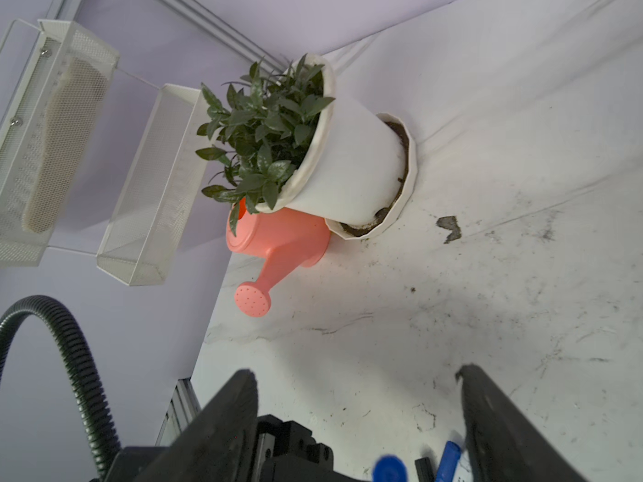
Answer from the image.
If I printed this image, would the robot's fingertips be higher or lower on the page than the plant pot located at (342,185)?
lower
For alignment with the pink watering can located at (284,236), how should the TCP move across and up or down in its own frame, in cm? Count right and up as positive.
[-9.4, -12.4]
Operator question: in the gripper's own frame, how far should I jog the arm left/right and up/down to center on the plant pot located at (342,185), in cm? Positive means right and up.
[-1.4, -3.4]
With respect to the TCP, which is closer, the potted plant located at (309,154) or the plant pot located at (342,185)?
potted plant
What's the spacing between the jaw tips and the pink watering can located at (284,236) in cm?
32.4
